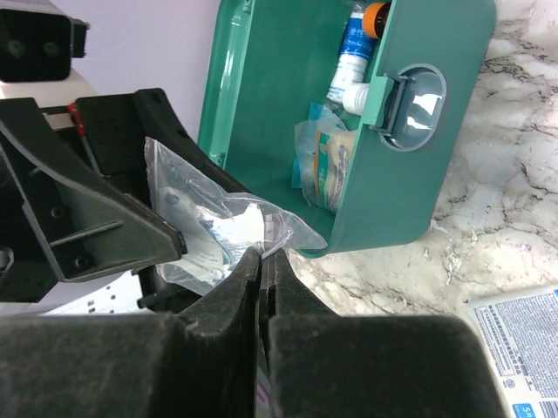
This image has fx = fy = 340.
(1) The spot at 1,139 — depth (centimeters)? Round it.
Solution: 16 cm.
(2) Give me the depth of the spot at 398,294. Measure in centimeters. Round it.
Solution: 32 cm.
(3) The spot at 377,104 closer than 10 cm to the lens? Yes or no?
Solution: No.
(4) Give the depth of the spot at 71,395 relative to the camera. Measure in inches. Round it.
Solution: 1 in.
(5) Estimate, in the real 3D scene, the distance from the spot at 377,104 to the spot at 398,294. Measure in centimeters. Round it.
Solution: 20 cm.
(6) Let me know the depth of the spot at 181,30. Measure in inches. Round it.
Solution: 23 in.
